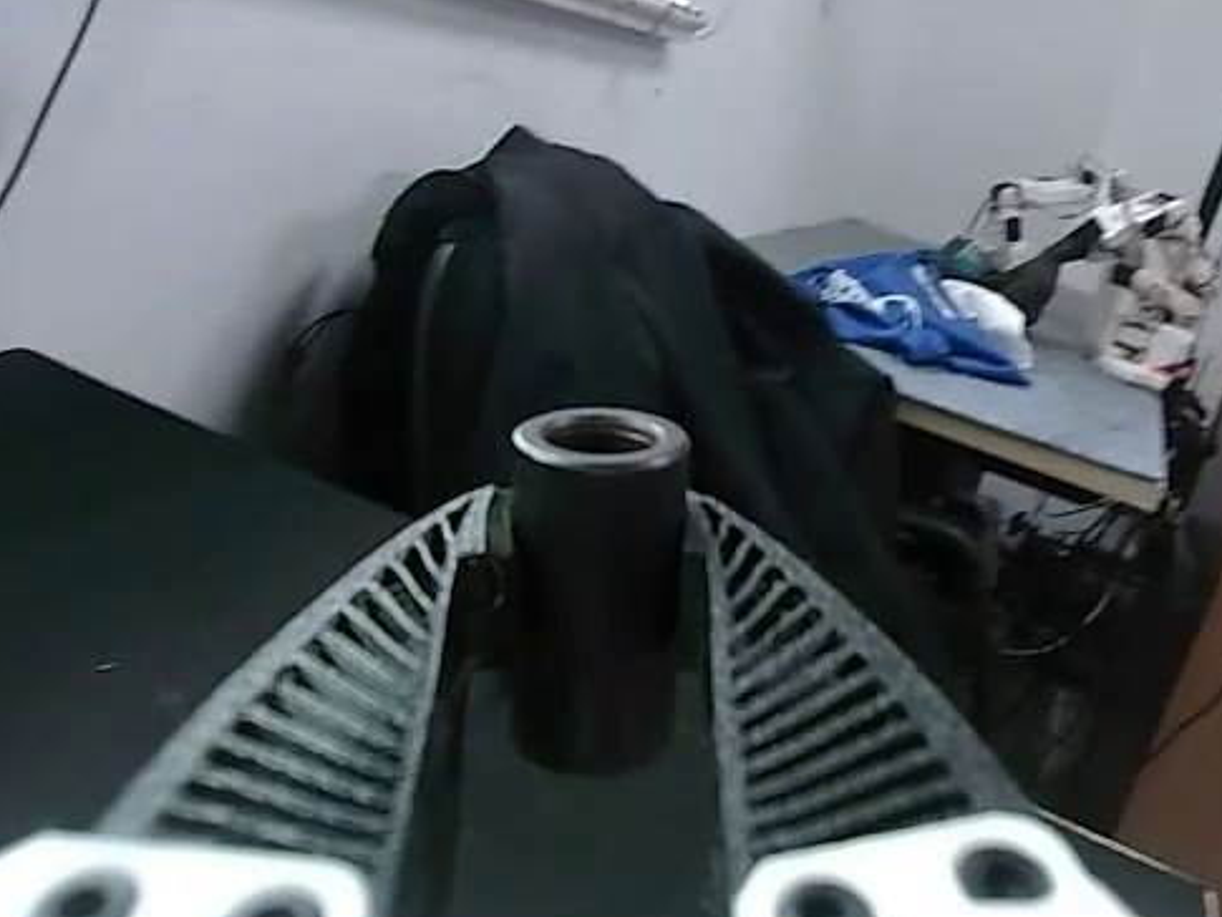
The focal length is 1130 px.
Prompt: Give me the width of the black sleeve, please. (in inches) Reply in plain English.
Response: 0.8 inches wide.

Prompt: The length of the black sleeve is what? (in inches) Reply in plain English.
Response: It's about 1.7 inches long.

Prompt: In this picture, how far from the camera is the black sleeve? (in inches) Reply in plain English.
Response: Estimated at 5.0 inches.

